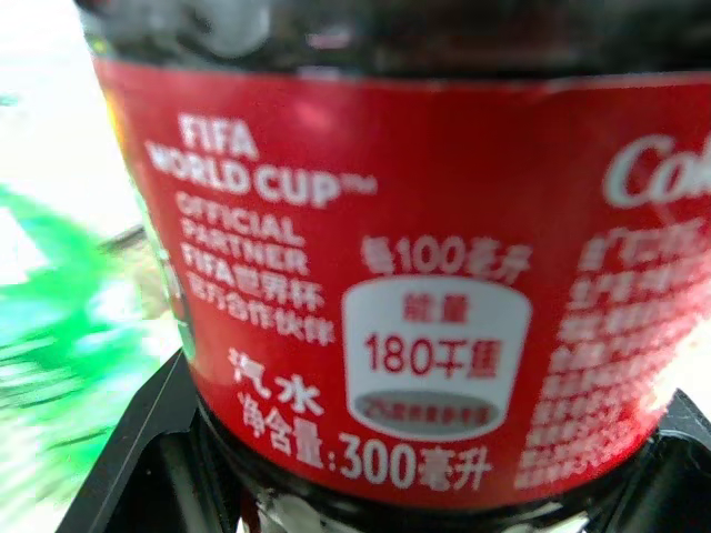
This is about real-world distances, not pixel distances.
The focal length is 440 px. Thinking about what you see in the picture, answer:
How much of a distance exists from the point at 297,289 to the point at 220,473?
3.8 centimetres

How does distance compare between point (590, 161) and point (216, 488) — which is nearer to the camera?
point (590, 161)

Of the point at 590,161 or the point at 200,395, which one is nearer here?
the point at 590,161

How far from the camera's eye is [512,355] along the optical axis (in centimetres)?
4.4

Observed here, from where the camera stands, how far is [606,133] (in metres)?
0.04

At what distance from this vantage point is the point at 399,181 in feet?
0.12

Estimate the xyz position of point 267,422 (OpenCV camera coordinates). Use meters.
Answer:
(-0.011, 0.019, 0.055)

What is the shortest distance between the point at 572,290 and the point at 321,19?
3.2 cm

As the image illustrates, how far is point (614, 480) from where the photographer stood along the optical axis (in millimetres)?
59

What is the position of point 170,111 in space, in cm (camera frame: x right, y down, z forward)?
(-1.7, -1.4, 4.0)

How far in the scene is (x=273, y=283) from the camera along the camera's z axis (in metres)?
0.04

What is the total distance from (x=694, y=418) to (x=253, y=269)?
0.208 ft

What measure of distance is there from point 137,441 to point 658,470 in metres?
0.07

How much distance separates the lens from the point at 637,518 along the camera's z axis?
6.5 cm

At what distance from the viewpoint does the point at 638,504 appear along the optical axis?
0.06m

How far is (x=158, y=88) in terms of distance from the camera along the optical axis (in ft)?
0.13

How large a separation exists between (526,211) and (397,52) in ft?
0.06

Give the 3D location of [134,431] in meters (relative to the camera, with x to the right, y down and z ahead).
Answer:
(-0.031, 0.023, 0.061)

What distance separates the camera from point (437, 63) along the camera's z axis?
3.3cm

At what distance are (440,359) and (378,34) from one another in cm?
3.0

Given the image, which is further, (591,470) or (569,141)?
(591,470)
